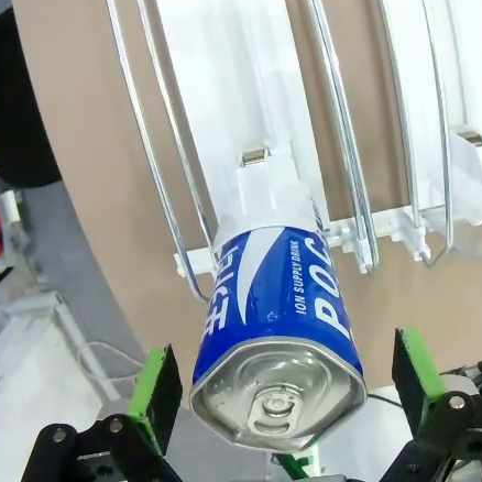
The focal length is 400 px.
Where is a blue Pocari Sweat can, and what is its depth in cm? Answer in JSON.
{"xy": [280, 374], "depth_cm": 10.9}
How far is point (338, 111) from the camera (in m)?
0.210
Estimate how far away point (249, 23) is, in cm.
18.5
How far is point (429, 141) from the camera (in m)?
0.211
